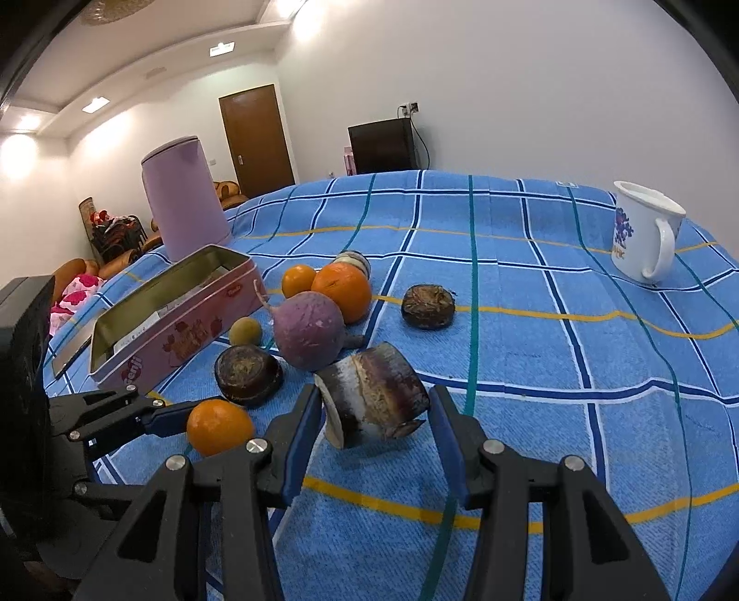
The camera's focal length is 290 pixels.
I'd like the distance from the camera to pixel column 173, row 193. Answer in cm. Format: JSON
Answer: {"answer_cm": 35.8}
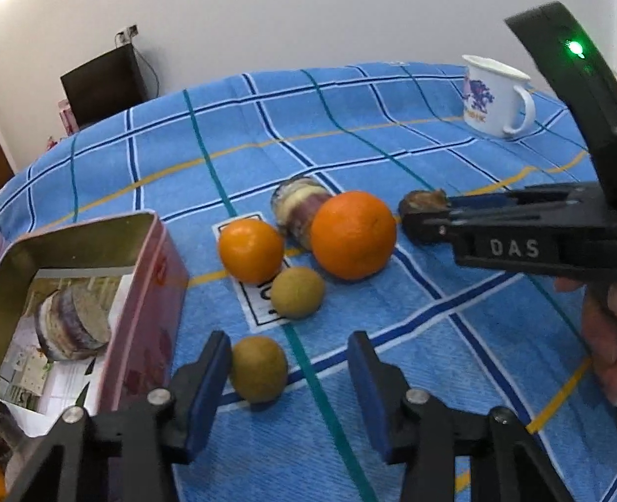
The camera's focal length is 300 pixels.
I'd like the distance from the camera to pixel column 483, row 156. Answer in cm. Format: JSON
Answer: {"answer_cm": 27.0}
